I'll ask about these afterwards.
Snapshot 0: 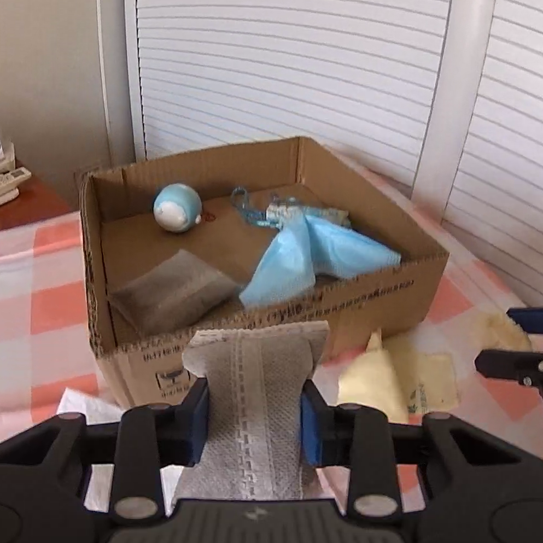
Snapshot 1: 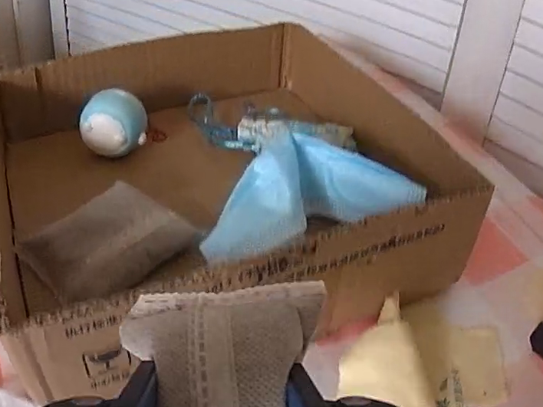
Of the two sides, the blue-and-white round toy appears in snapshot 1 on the left.
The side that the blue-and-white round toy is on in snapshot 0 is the left.
